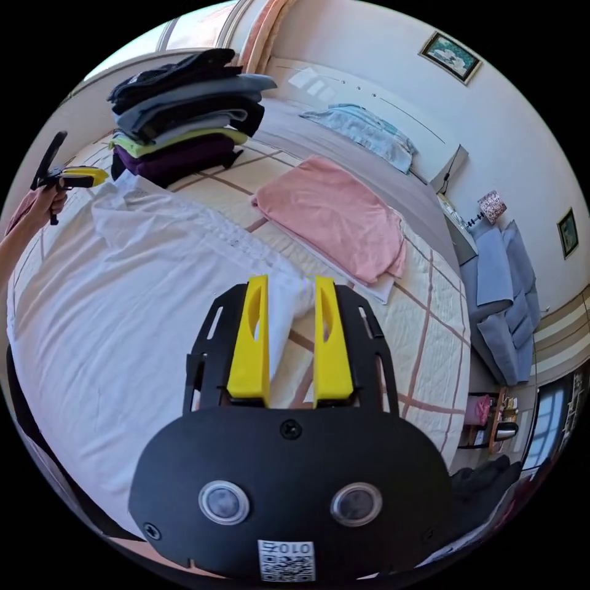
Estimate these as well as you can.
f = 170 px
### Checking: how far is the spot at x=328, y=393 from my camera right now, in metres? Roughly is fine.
0.06 metres.

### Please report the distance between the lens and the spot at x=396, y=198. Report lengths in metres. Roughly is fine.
Its depth is about 0.48 metres.

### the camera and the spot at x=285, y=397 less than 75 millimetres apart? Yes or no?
No.

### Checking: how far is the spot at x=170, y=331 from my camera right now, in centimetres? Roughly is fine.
Roughly 16 centimetres.

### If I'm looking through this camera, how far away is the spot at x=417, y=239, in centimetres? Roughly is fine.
About 39 centimetres.

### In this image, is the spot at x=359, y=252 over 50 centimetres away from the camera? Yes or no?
No.

